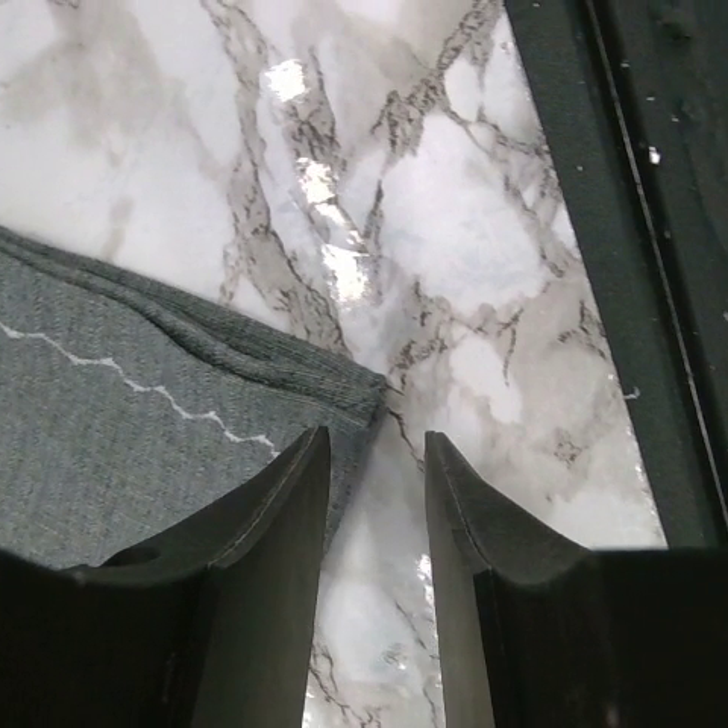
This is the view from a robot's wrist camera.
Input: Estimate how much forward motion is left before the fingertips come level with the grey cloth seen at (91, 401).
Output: about 2.8 centimeters
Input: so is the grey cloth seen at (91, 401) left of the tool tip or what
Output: yes
